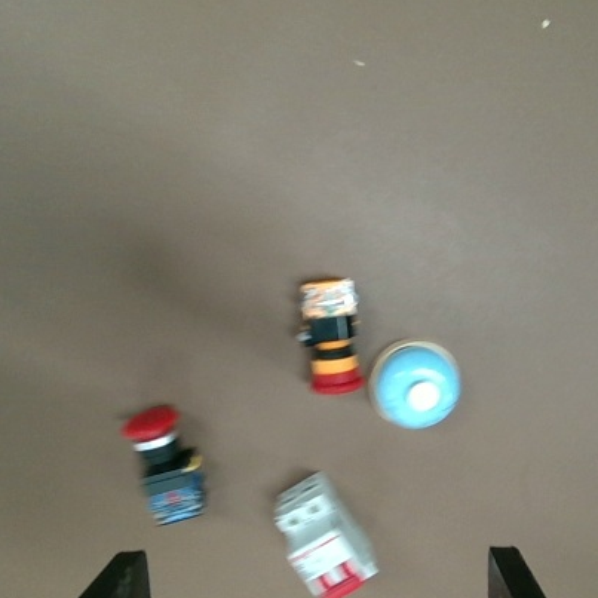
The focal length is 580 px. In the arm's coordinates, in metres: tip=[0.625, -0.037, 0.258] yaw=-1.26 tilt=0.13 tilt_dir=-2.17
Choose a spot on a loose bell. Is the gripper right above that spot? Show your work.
Loose bell: pixel (414, 386)
Going straight down, the gripper lands at: (308, 354)
Gap right in the picture ≈ 0.070 m
Gap up in the picture ≈ -0.016 m
Picture right, in the arm's axes = (cos(yaw), sin(yaw)) = (cos(-1.26), sin(-1.26)) = (0.306, -0.952)
Picture up, in the arm's axes = (-sin(yaw), cos(yaw)) = (0.952, 0.306)
Move = gap right × picture right + gap up × picture up = 0.070 × (0.306, -0.952) + (-0.016) × (0.952, 0.306) = (0.006, -0.072) m
New position = tip + move = (0.625, -0.037) + (0.006, -0.072) = (0.631, -0.109) m
Length of the move = √(0.006² + (-0.072)²) = 0.072 m
Lined up (within 0.02 m)? 0.072 ≥ 0.02, so no
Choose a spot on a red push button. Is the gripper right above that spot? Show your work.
Red push button: pixel (163, 466)
Going straight down, the gripper lands at: (308, 354)
Gap right in the picture ≈ -0.102 m
Gap up in the picture ≈ -0.071 m
Picture right, in the arm's axes = (cos(yaw), sin(yaw)) = (cos(-1.26), sin(-1.26)) = (0.306, -0.952)
Picture up, in the arm's axes = (-sin(yaw), cos(yaw)) = (0.952, 0.306)
Move = gap right × picture right + gap up × picture up = -0.102 × (0.306, -0.952) + (-0.071) × (0.952, 0.306) = (-0.099, 0.075) m
New position = tip + move = (0.625, -0.037) + (-0.099, 0.075) = (0.526, 0.038) m
Length of the move = √((-0.099)² + 0.075²) = 0.124 m
Lined up (within 0.02 m)? 0.124 ≥ 0.02, so no
